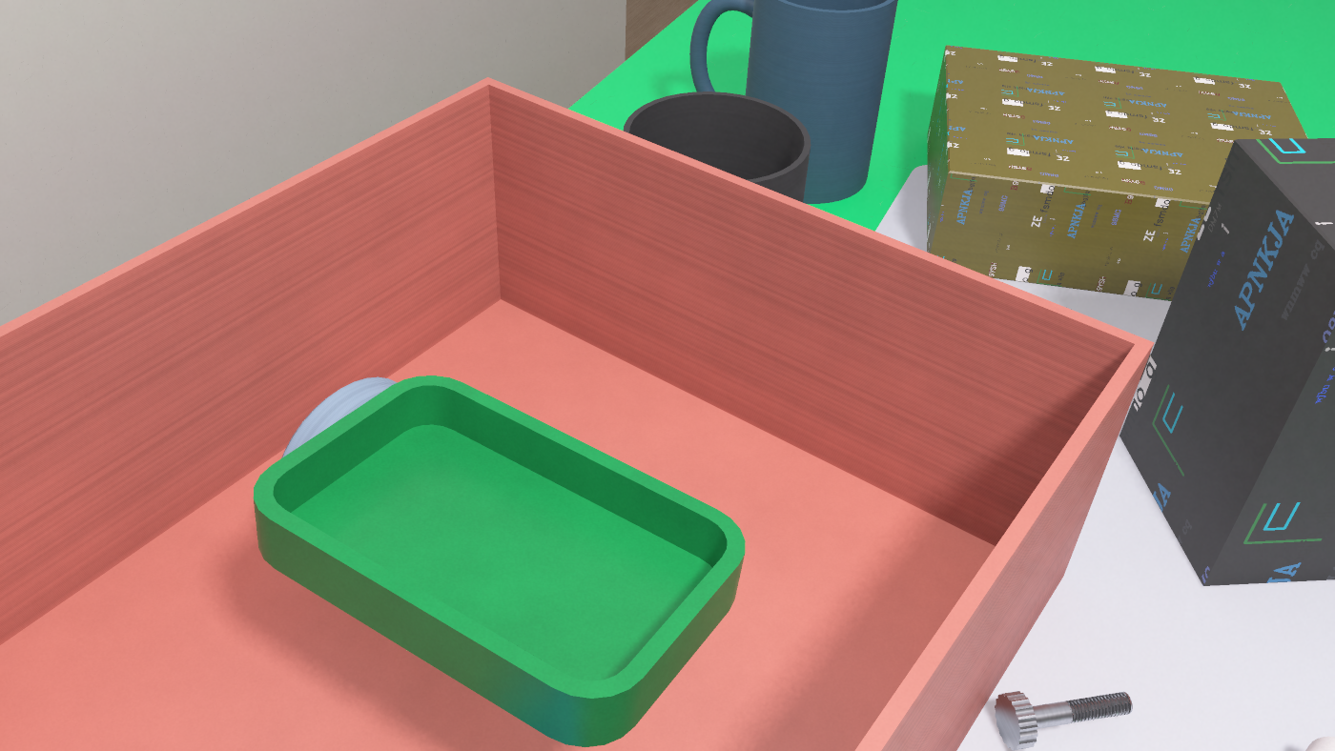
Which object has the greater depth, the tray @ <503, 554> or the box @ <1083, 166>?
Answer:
box
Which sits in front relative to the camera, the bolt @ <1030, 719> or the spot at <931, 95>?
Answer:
bolt @ <1030, 719>
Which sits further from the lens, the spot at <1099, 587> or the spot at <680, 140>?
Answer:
spot at <680, 140>
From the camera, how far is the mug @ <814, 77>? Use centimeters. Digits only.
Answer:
64
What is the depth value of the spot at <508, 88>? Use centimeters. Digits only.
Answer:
53
